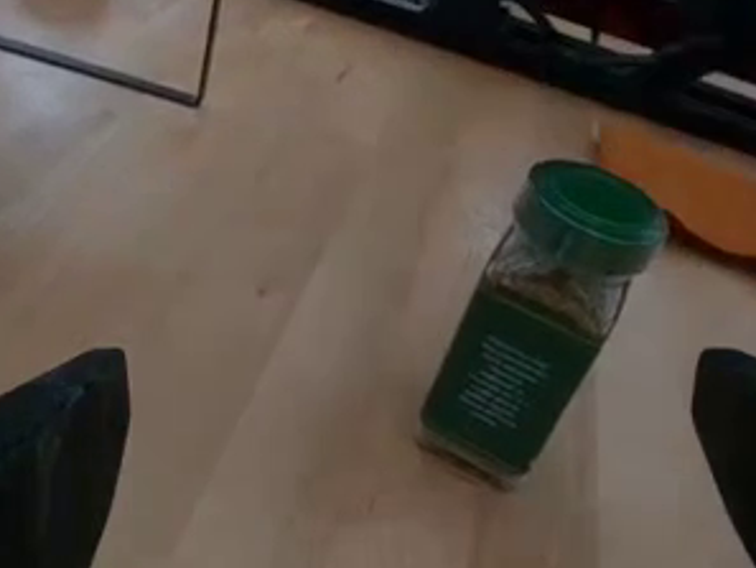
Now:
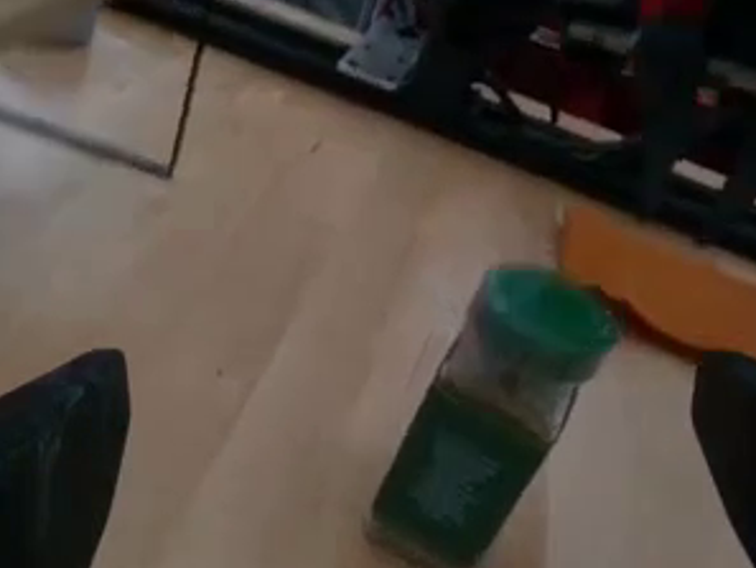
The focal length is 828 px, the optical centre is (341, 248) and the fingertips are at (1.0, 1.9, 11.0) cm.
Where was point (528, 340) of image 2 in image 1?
[578, 232]
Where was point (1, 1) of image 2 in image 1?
out of view
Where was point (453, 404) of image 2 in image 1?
[500, 305]
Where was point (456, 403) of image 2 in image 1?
[504, 304]
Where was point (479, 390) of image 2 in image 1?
[528, 288]
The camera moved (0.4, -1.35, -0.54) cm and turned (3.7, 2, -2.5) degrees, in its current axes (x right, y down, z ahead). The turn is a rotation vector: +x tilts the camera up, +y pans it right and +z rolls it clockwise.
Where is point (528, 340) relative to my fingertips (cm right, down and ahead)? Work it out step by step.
In image 1: (578, 232)
Lens distortion: small
Corrected for the turn = (578, 232) rotated by (-3.7, -2, 2.5) degrees = (547, 295)
Shift in y = 295 - 340 = -45 px
Pixels from centre = 295 - 248 = 47 px
Depth = (focal length · move down - pixels from centre · move ahead) / shift = (828 · (-1.35) - 47 · (-0.54)) / (-45) = (-1117.8 - (-25.38)) / (-45) = -1092.42 / (-45) = 24.3 cm
Right of the camera = (x - centre x) · depth / focal length = (528 - 341) · 24.3 / 828 = 5.5 cm
Down from the camera = (y - centre y) · depth / focal length = (340 - 248) · 24.3 / 828 = 2.7 cm
From the fingertips = (right, down, depth) - fingertips = (5.5, 2.7, 24.3) - (1.0, 1.9, 11.0) = (4.5, 0.8, 13.3) cm
Between the fingers? no
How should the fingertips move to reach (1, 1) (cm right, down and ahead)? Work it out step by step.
In image 1: out of view, so can't triangulate
Depth by eye ≈ 22.7 cm
Right of the camera = (x - centre x) · depth / focal length = (1 - 341) · 22.7 / 828 = -9.3 cm
Down from the camera = (y - centre y) · depth / focal length = (1 - 248) · 22.7 / 828 = -6.8 cm
From the fingertips = (right, down, depth) - fingertips = (-9.3, -6.8, 22.7) - (1.0, 1.9, 11.0) = (-10.3, -8.7, 11.7) cm
Between the fingers? no
